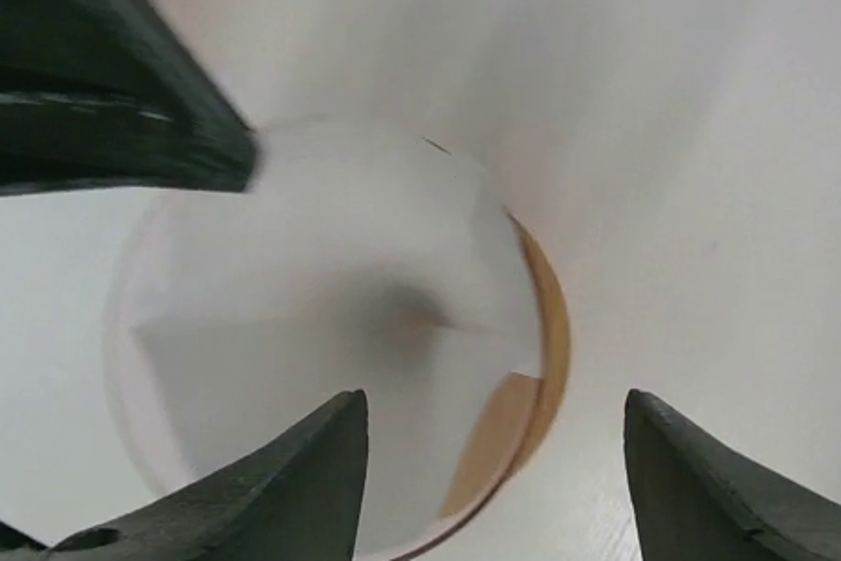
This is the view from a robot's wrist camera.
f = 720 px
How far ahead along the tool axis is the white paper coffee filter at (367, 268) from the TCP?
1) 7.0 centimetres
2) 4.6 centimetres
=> 1)
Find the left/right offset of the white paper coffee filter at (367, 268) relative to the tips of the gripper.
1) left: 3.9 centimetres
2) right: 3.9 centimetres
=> 1)
